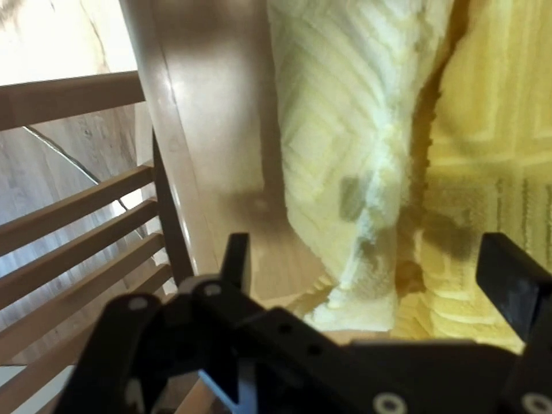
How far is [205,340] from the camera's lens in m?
0.12

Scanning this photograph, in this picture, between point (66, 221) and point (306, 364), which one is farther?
point (66, 221)

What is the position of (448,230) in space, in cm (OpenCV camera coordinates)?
(7.5, 1.0, 18.2)

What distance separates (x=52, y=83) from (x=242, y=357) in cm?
35.5

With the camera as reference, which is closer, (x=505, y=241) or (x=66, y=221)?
(x=505, y=241)

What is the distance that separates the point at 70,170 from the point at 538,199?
1.29 meters

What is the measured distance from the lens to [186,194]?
0.27 meters

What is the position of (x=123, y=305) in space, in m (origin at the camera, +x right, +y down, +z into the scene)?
(-0.038, 0.025, 0.107)

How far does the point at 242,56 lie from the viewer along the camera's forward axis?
0.23 meters

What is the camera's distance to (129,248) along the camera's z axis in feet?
1.70

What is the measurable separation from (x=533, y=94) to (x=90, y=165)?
1.23m

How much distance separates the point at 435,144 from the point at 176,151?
0.16 m

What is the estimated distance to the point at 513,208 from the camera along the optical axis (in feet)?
0.56

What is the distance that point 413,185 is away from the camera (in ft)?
0.63

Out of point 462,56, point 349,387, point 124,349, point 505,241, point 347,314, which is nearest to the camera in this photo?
point 349,387

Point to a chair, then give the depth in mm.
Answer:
[49,264], 407 mm

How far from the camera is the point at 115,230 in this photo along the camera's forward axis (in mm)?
477

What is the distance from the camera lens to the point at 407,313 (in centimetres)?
23.5
